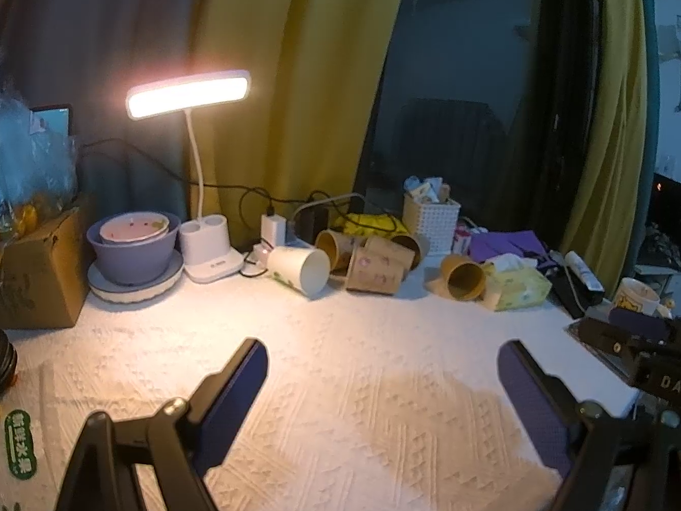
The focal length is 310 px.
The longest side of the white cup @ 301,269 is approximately 4 in.
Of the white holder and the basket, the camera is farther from the basket.
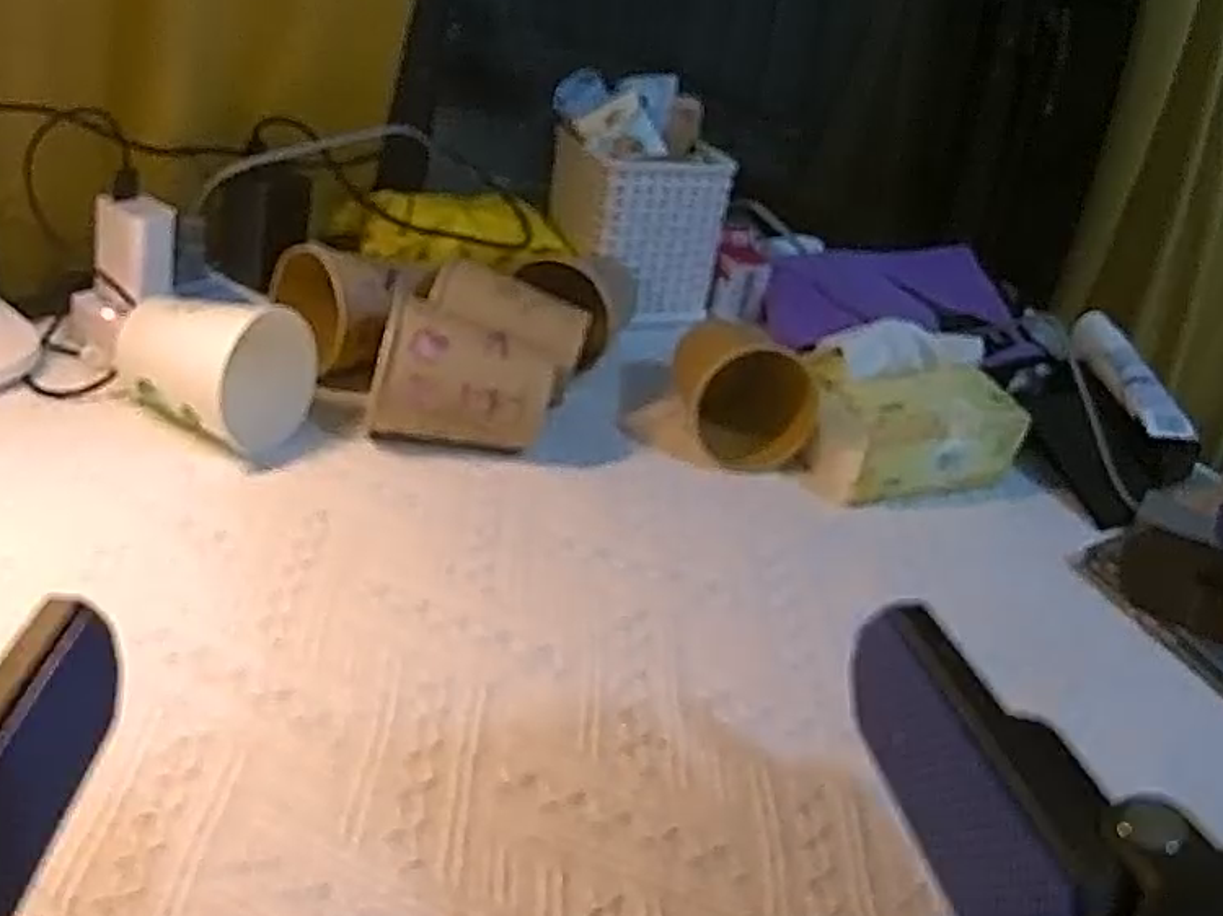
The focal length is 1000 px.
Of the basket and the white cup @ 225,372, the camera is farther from the basket.
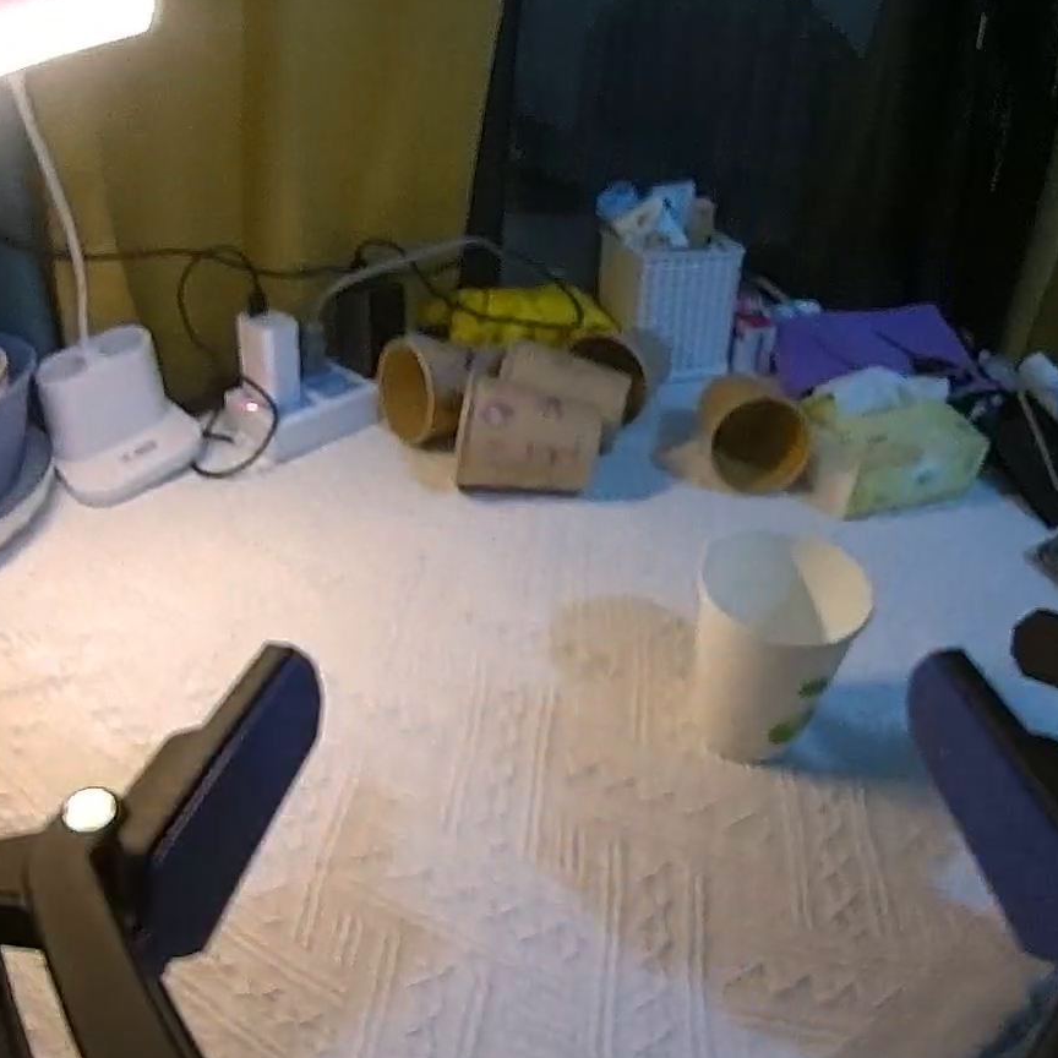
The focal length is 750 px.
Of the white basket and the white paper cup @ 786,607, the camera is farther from the white basket.
